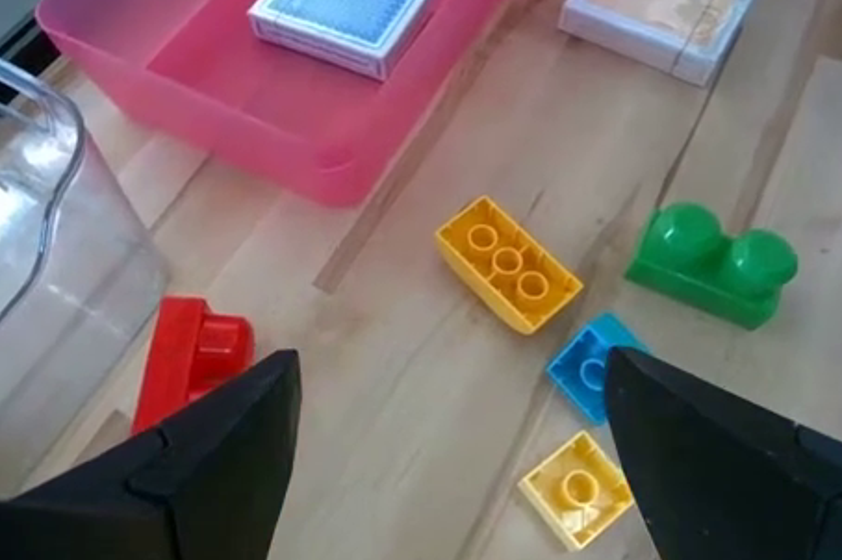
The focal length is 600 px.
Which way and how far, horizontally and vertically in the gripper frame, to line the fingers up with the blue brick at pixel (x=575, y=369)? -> Right 63 mm, then down 72 mm.
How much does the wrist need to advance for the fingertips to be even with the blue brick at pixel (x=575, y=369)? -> Approx. 128 mm.
